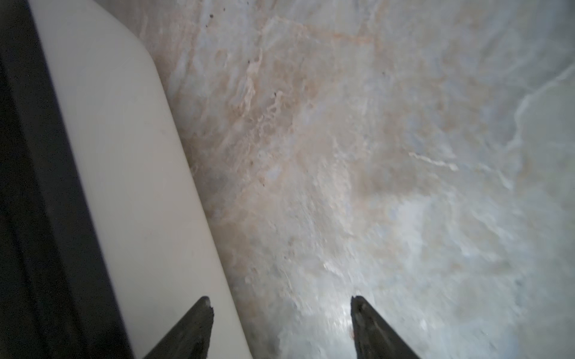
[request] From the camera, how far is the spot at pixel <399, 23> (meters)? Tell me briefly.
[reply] The spot at pixel <399, 23> appears at a camera distance of 0.116 m.
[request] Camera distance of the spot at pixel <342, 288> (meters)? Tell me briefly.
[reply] The distance from the camera to the spot at pixel <342, 288> is 0.151 m.
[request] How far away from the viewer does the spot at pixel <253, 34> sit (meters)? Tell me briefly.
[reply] Along the camera's viewing axis, the spot at pixel <253, 34> is 0.144 m out.
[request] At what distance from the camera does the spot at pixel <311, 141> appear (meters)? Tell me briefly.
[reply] In camera coordinates, the spot at pixel <311, 141> has a depth of 0.142 m.
